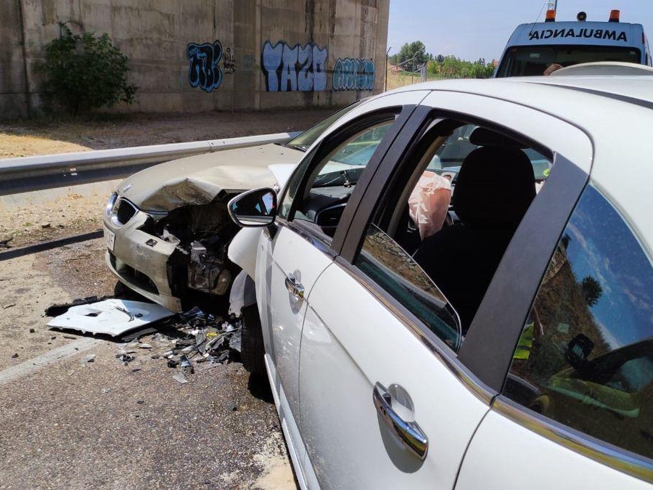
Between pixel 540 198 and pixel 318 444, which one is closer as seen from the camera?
pixel 540 198

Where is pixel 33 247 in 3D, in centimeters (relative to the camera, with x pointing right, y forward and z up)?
(-294, 634, -2)

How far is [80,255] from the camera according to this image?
6.23 metres

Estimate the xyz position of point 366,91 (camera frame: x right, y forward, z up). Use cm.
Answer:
(197, 3056, 752)

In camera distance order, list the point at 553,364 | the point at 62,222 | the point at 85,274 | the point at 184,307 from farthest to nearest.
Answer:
the point at 62,222
the point at 85,274
the point at 184,307
the point at 553,364

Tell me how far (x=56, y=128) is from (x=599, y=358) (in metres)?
15.5

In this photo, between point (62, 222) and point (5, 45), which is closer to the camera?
point (62, 222)

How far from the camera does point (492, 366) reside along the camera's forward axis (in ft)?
4.56

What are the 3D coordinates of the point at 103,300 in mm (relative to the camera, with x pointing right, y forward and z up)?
(-1808, 5107, -447)

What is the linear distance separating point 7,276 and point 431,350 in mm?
5012

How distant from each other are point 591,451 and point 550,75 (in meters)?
1.55

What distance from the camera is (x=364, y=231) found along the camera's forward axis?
223cm

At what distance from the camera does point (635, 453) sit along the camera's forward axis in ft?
3.60

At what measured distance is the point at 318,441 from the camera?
2.27m

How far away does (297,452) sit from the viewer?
2606mm

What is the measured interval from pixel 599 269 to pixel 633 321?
130 millimetres

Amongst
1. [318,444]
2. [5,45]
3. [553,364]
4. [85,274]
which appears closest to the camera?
[553,364]

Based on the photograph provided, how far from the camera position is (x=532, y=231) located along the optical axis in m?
1.41

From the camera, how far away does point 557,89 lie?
1.71 m

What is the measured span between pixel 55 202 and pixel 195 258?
4.23 m

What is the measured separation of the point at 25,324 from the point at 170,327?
105cm

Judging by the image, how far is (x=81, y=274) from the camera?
571 cm

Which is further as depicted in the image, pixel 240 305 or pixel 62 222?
pixel 62 222
